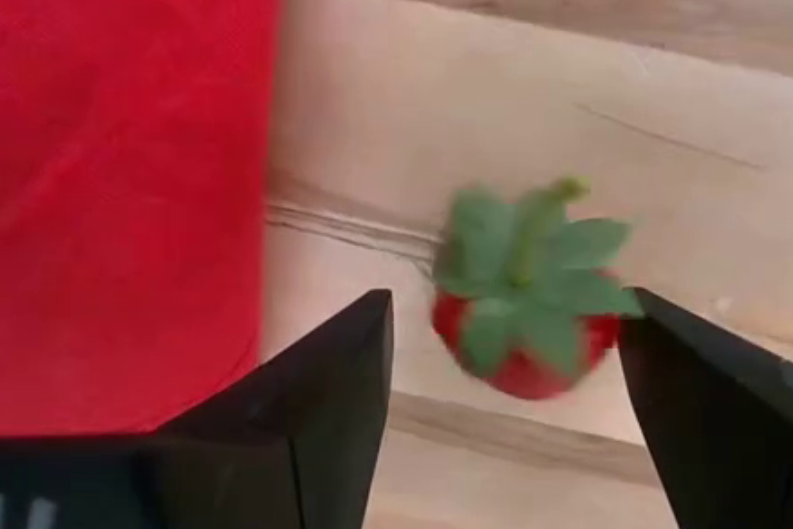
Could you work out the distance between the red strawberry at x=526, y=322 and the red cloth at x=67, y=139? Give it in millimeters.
79
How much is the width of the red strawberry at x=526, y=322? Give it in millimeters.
36
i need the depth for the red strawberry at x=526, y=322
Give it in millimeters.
105
